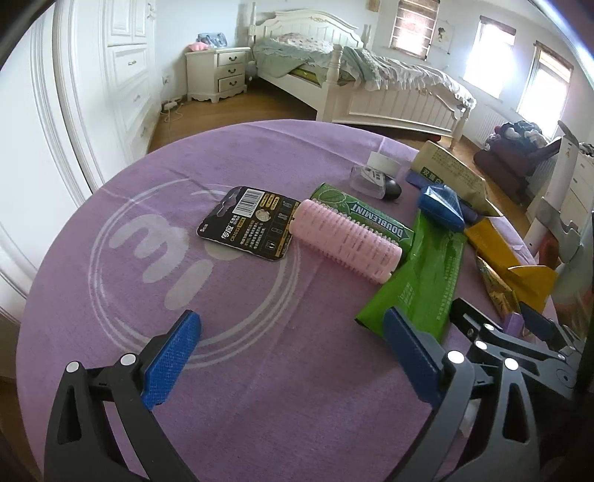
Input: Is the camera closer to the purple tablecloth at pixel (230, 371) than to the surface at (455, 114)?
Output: yes
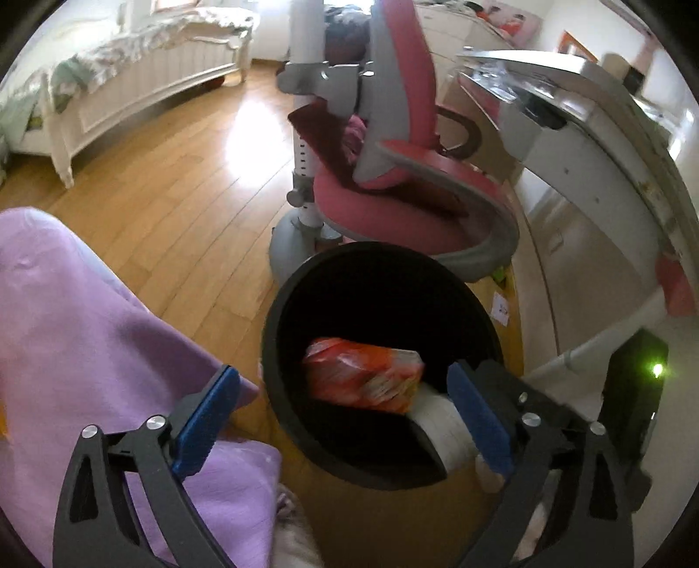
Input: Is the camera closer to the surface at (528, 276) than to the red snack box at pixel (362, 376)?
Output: no
